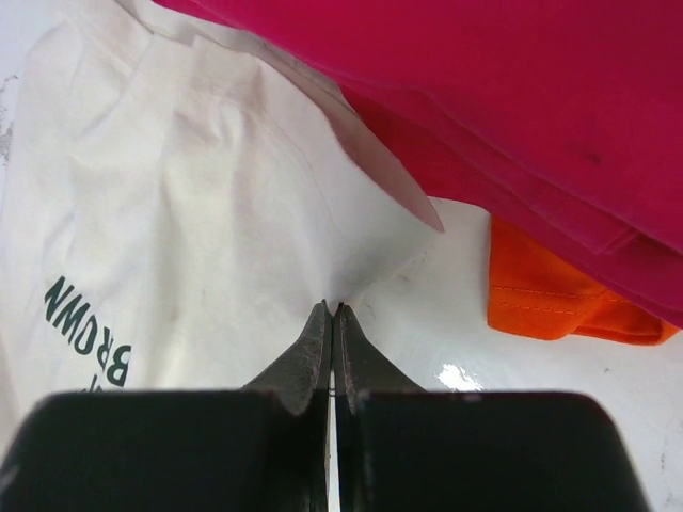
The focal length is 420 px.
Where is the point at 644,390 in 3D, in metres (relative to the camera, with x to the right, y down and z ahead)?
(0.111, 0.049, 0.150)

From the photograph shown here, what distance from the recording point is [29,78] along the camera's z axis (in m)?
0.295

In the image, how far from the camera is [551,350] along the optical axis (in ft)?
0.530

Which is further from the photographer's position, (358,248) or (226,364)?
(226,364)

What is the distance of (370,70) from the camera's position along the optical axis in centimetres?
11.5

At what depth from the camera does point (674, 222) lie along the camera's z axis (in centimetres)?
8.7

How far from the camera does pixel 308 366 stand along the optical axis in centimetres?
9.0

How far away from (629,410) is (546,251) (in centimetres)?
6.8

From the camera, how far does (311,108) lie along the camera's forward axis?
0.585 feet

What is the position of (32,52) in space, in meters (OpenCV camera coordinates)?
(-0.215, -0.143, 0.290)

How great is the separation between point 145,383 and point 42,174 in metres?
0.173

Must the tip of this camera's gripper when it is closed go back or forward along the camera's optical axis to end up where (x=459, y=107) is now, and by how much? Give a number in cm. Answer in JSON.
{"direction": "back", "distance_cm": 4.2}

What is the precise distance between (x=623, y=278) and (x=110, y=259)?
0.277 metres

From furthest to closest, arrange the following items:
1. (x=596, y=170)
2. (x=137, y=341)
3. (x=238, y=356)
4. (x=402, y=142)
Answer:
(x=137, y=341) → (x=238, y=356) → (x=402, y=142) → (x=596, y=170)

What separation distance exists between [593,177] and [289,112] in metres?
0.132

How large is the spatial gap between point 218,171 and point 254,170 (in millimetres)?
21

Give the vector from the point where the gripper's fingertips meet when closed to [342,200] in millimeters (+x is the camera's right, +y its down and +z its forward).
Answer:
(3, -45, 28)

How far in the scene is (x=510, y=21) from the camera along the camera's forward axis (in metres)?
0.096

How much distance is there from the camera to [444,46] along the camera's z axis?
10.5 centimetres

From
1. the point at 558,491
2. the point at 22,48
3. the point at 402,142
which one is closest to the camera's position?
the point at 558,491

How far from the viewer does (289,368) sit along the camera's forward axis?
0.089 metres

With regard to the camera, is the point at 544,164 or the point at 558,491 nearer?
the point at 558,491

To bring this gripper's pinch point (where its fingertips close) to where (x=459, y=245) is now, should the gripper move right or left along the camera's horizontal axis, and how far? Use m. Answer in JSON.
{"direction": "right", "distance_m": 0.051}

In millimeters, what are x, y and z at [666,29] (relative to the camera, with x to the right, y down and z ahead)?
(65, -45, 82)

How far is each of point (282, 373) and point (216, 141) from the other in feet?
0.509

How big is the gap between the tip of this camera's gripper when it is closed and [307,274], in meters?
0.051

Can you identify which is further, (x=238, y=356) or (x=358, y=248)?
(x=238, y=356)
